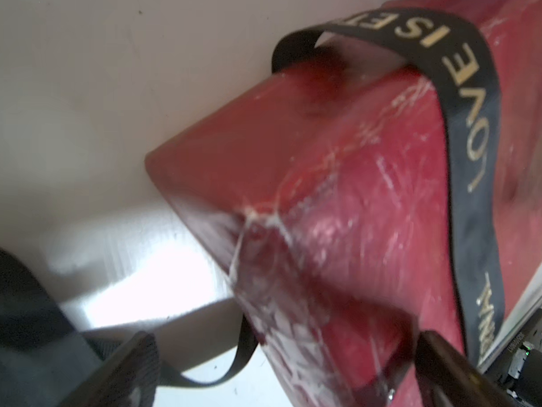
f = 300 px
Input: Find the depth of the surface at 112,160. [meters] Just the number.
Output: 0.106
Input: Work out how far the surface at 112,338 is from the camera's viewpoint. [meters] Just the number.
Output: 0.124
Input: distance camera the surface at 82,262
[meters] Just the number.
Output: 0.111
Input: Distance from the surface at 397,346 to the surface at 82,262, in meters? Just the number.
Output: 0.107
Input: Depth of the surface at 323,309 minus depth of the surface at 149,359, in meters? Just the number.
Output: -0.027
